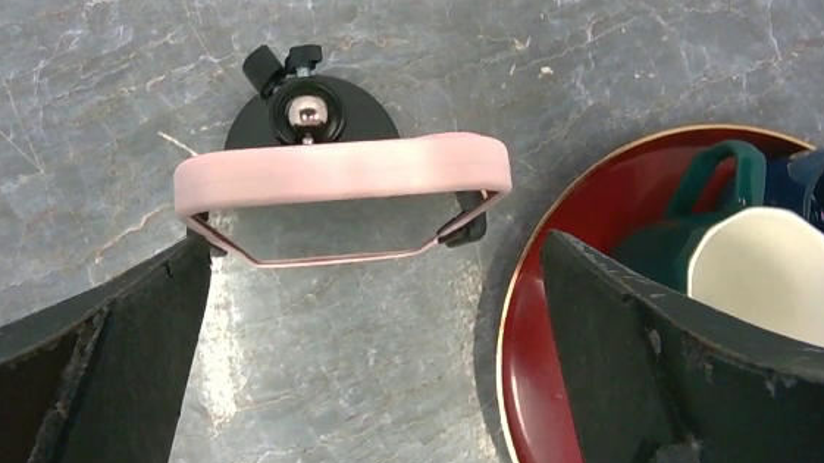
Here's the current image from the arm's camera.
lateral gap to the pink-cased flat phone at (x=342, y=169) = 0.007 m left
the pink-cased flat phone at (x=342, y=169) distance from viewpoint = 0.126 m
